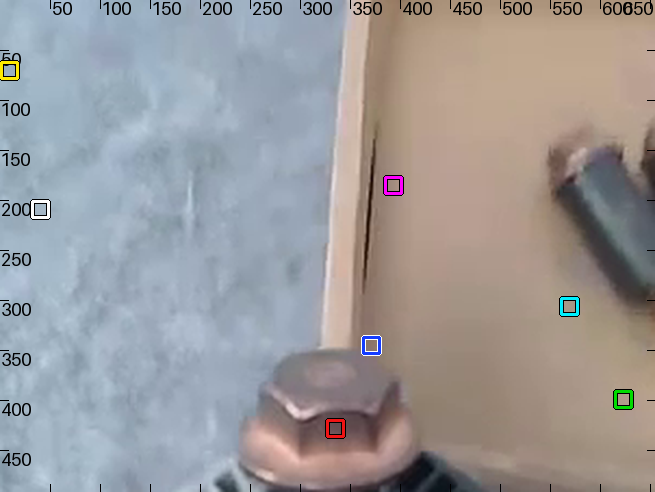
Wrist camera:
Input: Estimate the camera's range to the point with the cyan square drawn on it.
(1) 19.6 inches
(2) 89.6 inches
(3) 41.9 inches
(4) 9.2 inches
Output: (4) 9.2 inches
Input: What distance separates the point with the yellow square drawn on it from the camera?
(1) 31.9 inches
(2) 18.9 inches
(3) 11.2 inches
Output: (3) 11.2 inches
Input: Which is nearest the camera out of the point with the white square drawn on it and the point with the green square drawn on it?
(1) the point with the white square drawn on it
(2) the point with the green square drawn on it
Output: (2) the point with the green square drawn on it
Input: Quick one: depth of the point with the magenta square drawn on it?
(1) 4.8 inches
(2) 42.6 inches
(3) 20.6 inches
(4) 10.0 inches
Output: (4) 10.0 inches
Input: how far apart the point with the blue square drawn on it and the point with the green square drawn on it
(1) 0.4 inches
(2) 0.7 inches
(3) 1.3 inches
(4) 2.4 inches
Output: (4) 2.4 inches
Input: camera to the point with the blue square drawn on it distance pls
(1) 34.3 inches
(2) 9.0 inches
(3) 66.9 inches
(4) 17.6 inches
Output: (2) 9.0 inches
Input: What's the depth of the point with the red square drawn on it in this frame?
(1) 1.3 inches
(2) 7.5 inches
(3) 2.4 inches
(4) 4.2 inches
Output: (4) 4.2 inches
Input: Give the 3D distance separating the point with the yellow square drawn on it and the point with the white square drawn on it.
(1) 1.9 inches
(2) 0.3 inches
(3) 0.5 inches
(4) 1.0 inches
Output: (1) 1.9 inches
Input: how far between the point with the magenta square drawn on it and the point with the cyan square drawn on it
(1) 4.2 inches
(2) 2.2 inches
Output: (2) 2.2 inches
